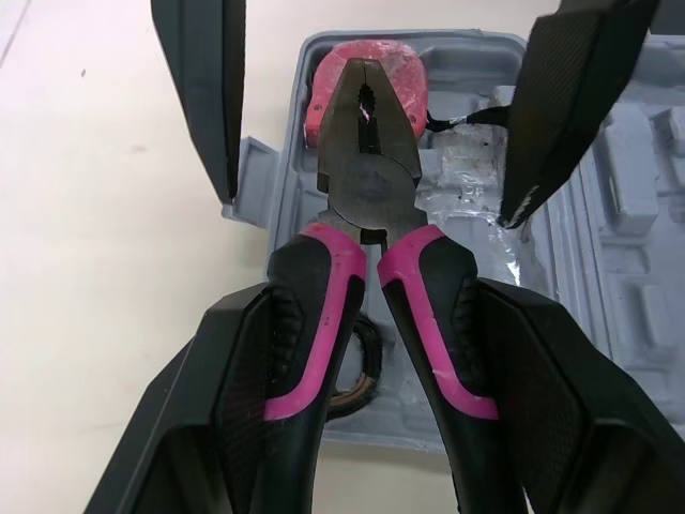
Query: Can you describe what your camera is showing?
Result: I see a pair of pliers with black and pink handles between black gripper fingers, above an open grey plastic case holding a red item and a dark ring-shaped item on a pale surface.
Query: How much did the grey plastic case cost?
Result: I can't tell its price from the photo.
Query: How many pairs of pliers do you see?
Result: I see one pair of pliers.
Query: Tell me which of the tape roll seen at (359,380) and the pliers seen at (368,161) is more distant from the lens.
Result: the tape roll
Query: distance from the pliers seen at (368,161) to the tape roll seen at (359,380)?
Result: ~8.6 centimeters
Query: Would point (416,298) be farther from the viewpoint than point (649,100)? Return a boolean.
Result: false
